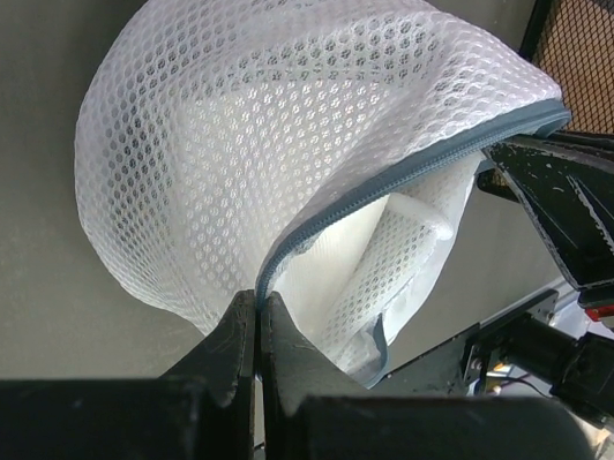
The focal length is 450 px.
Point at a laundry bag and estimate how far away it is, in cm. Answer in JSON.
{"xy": [285, 126], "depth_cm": 13.7}
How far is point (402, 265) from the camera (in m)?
0.210
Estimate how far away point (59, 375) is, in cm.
22.7
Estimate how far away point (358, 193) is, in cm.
11.5
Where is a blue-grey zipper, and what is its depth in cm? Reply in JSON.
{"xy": [539, 118], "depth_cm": 12.1}
